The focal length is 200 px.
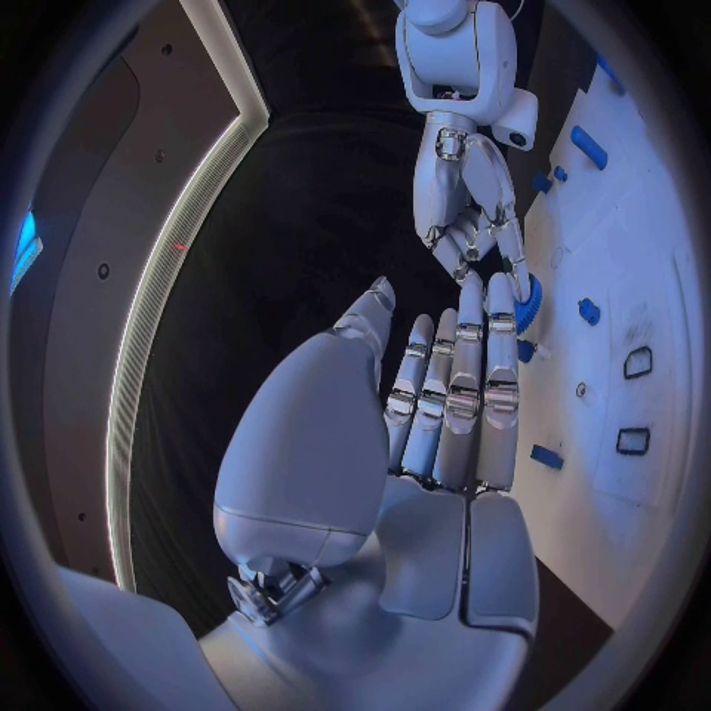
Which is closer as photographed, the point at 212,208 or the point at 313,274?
the point at 313,274

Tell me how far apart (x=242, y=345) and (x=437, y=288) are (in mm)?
736

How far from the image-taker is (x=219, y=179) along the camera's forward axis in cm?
98.7

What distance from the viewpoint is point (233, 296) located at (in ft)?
2.54

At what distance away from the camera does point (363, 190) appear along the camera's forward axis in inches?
28.56

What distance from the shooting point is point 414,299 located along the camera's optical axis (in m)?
0.62

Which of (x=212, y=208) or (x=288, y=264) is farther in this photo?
(x=212, y=208)

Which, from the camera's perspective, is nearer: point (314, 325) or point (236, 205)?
point (314, 325)

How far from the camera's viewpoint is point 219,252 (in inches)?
33.73

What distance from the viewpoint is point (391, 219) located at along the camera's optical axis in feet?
2.22

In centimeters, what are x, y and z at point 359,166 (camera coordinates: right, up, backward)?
(0.2, 68.4, -75.6)

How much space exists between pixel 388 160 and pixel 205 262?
3.375ft

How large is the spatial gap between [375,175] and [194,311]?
1016 mm

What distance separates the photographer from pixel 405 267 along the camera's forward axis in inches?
25.20

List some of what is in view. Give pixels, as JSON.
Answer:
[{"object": "gear", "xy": [529, 301]}]

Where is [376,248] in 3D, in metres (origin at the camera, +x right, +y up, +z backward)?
(0.064, 0.306, -0.671)

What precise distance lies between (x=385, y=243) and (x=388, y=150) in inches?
17.93

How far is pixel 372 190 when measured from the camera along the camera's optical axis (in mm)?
717
